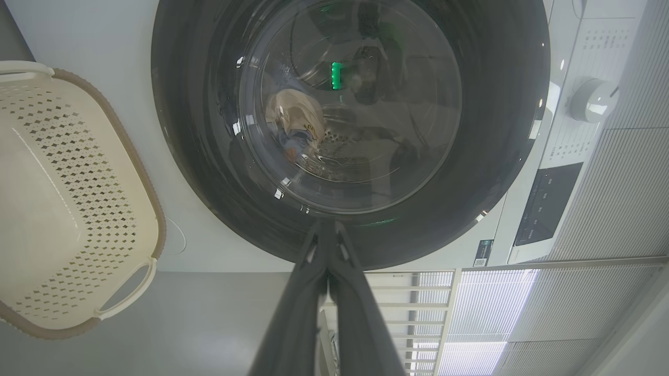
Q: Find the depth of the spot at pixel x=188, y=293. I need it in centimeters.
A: 69.5
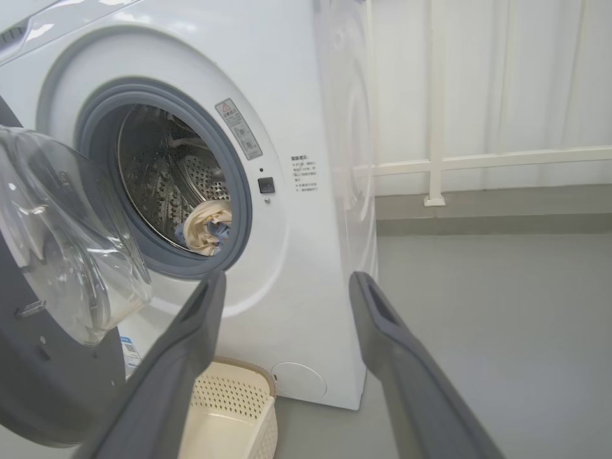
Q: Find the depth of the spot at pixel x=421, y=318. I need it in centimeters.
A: 83.1
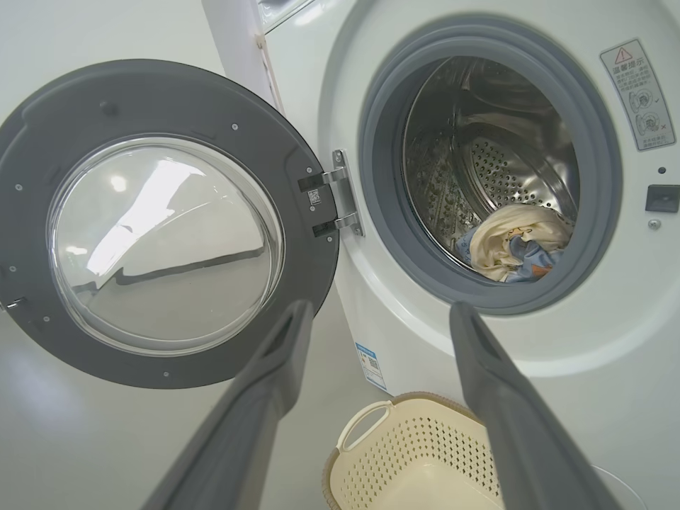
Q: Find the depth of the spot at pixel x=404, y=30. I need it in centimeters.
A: 38.0
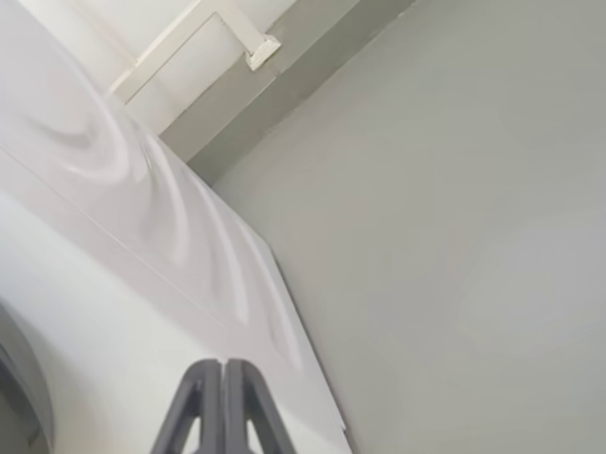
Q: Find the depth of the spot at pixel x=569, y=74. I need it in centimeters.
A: 84.8
